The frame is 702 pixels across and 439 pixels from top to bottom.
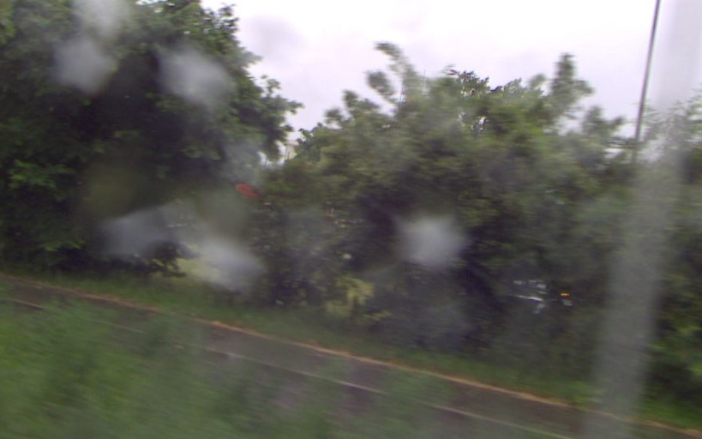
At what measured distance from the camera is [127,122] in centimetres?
1379

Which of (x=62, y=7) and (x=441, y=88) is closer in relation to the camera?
(x=441, y=88)

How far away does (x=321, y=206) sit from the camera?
529 inches

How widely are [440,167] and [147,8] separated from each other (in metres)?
7.62

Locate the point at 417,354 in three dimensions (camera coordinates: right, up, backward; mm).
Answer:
(832, -1629, -10654)

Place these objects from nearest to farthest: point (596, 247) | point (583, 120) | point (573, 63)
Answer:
point (596, 247) → point (573, 63) → point (583, 120)

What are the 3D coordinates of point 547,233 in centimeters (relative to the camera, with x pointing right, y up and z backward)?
(247, -17, -1076)

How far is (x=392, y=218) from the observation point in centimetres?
1112

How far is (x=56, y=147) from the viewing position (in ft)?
44.5

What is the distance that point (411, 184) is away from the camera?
1074 cm

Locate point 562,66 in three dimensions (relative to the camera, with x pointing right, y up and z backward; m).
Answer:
(2.78, 1.93, -11.24)

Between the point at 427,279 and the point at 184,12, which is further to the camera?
the point at 184,12

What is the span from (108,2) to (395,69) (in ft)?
17.1

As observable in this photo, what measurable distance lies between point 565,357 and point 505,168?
235cm

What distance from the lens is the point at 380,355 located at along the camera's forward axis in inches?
402

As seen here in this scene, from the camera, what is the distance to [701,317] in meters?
9.30

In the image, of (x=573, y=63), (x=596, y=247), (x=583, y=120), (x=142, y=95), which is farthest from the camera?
(x=142, y=95)

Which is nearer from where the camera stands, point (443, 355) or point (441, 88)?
point (443, 355)

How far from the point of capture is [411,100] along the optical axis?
11.5 metres

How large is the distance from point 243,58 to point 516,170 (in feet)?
18.4

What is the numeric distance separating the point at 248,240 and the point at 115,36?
3630mm

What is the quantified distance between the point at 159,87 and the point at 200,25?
1.40 m

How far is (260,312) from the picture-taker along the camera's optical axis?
12319mm
